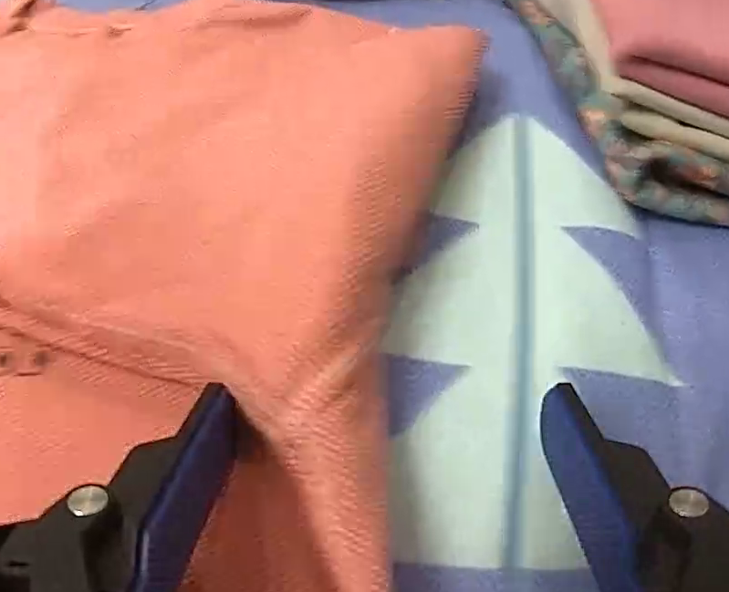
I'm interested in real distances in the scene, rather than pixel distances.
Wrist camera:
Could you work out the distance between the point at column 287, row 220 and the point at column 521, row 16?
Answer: Close to 0.207 m.
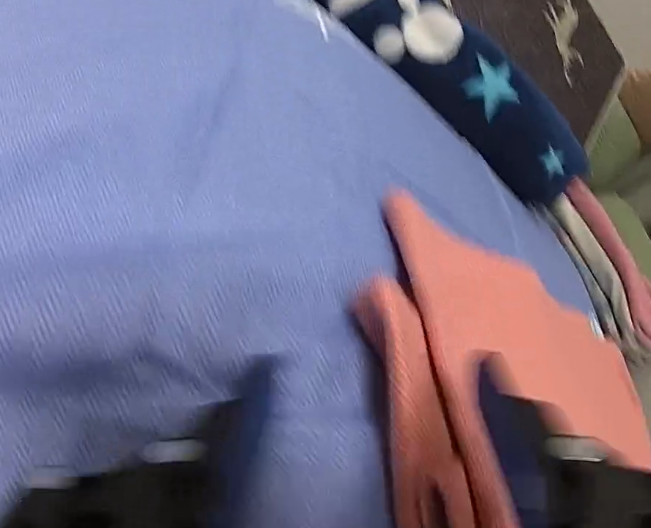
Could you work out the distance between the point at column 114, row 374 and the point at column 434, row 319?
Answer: Close to 0.105 m.
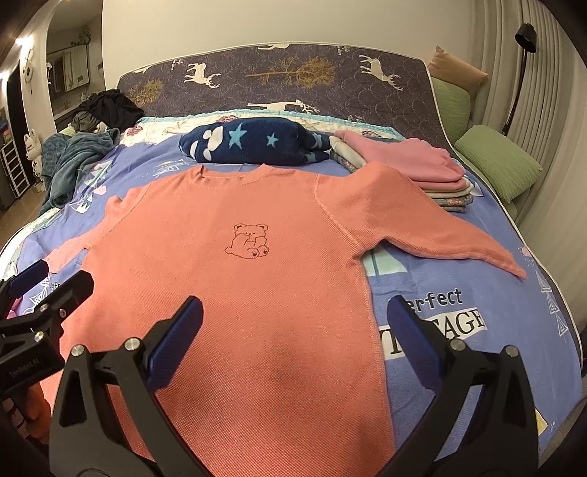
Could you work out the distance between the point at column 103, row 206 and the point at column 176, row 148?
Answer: Close to 0.317 m.
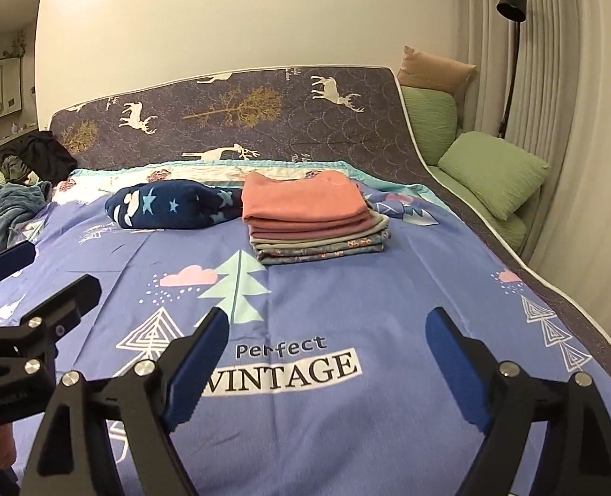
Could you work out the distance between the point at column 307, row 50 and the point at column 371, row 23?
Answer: Close to 0.390 m.
